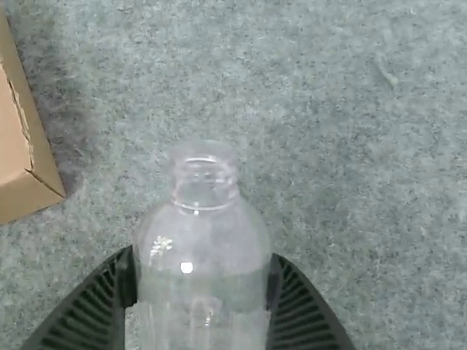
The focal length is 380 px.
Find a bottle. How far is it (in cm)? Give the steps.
Pixel: (202, 244)
Edge pixels: (138, 272), (267, 272)
Span in the image = 267 - 138 = 129 px
Physical span ≈ 4.6 cm
Distance from the camera = focal length * physical span / span in the image = 380 * 4.6 / 129 = 13.6 cm
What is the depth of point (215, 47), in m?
0.279
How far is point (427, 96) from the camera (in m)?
0.265
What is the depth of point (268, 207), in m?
0.244
